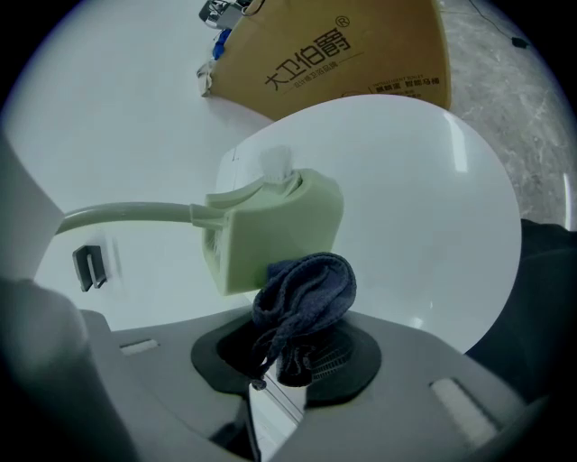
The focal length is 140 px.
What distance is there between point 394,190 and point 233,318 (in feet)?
0.540

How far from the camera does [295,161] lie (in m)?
0.197

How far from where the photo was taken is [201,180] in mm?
539

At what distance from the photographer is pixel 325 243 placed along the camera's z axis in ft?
0.461

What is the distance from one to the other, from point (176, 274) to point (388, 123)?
0.856m

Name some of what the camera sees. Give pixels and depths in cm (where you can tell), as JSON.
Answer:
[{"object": "handle", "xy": [127, 216]}, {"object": "bunched dark blue cloth", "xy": [302, 293], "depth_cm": 8.2}]

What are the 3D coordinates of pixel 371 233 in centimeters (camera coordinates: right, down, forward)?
(8.3, -0.2, 12.5)

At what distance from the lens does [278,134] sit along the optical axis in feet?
0.744

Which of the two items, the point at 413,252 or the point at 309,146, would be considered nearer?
the point at 413,252

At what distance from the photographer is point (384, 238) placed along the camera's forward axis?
0.116m

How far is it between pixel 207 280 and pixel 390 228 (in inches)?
32.01

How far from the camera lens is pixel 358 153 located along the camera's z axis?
129 millimetres

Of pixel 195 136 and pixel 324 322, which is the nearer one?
pixel 324 322

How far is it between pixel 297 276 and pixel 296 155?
0.186 m

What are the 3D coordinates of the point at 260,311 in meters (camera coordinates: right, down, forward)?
(-0.017, 0.046, 0.075)

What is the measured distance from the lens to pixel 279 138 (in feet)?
0.739

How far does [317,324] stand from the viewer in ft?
0.234

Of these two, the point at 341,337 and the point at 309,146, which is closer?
the point at 341,337
